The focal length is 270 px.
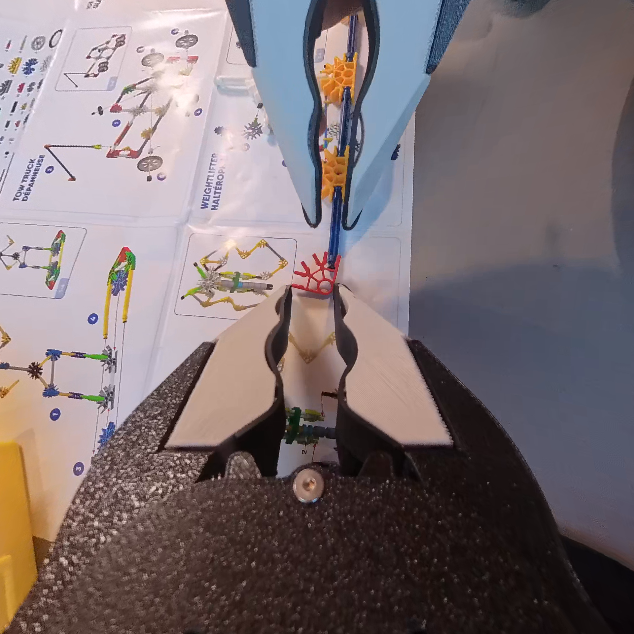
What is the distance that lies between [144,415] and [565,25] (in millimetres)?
325

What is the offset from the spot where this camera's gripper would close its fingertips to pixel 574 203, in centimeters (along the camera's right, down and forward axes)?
(14.8, -5.1, 0.0)

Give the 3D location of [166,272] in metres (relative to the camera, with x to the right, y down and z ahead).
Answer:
(-0.096, -0.028, 0.170)

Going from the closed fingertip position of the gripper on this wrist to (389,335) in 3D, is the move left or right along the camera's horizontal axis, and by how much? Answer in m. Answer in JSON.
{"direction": "right", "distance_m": 0.027}

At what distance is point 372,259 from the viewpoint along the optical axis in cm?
15.8

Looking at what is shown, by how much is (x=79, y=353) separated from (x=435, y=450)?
0.200 meters

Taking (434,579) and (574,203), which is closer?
(434,579)

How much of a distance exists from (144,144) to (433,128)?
0.664 ft

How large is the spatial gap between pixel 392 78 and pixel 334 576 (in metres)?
0.143

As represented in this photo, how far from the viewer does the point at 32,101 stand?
0.213 metres

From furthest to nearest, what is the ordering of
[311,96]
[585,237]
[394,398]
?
[585,237]
[311,96]
[394,398]

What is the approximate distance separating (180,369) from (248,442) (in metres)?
0.035

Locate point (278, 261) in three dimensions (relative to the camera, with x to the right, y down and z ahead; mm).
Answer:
(-24, -34, 164)

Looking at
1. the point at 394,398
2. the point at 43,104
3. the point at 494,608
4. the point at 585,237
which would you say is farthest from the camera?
the point at 43,104

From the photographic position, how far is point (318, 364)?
14.8 cm

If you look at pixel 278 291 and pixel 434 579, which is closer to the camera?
pixel 434 579

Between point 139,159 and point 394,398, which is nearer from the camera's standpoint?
point 394,398

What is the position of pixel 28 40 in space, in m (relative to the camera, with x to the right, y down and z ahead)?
(-0.247, -0.238, 0.228)

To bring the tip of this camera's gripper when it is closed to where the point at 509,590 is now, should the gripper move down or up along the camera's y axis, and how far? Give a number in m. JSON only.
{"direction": "down", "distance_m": 0.056}

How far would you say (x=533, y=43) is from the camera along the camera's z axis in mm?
178

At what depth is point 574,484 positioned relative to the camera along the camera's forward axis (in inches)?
4.88

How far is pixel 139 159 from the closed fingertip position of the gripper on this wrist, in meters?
0.166

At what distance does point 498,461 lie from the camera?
0.060 m

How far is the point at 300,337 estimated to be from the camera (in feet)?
0.500

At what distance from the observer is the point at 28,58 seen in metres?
0.224

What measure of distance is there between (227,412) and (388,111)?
122mm

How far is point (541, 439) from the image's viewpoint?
0.129m
